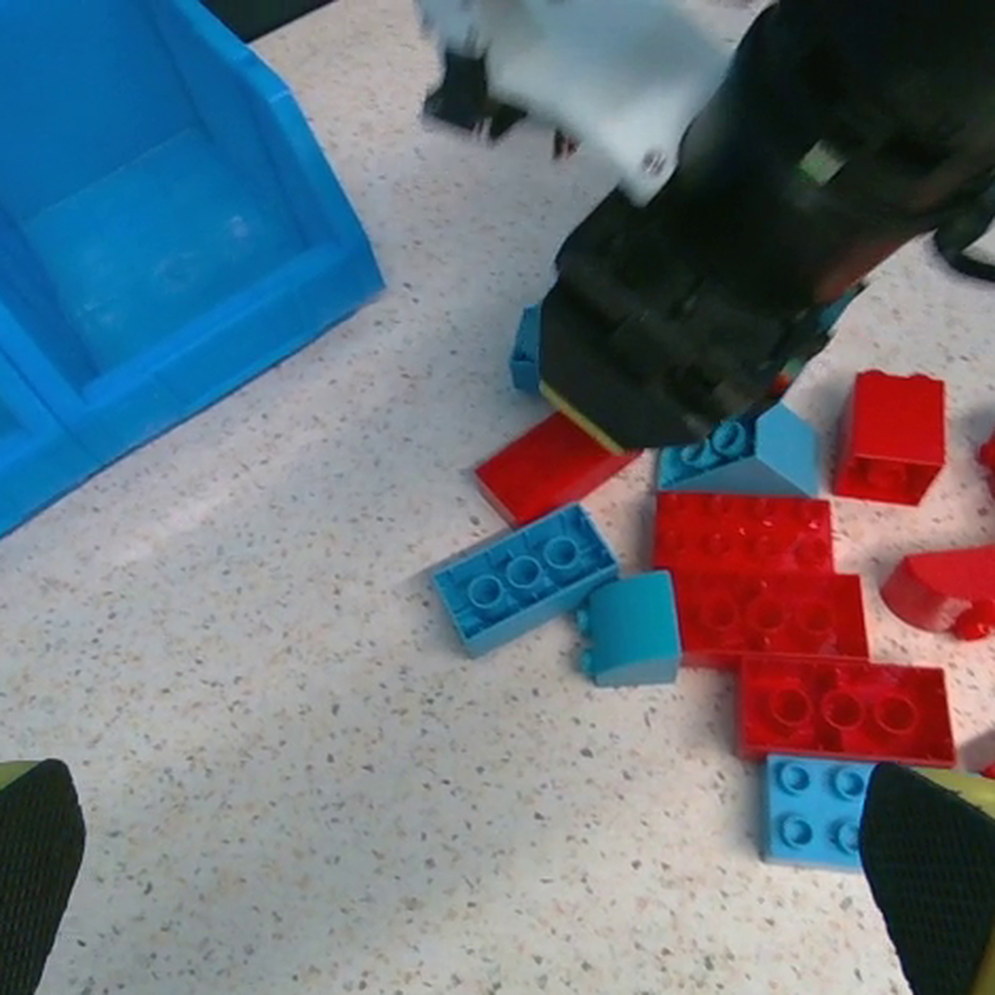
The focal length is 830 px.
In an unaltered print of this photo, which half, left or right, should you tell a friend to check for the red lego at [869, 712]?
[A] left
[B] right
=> [B]
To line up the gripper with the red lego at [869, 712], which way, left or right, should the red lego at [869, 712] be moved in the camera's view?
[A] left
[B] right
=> [A]
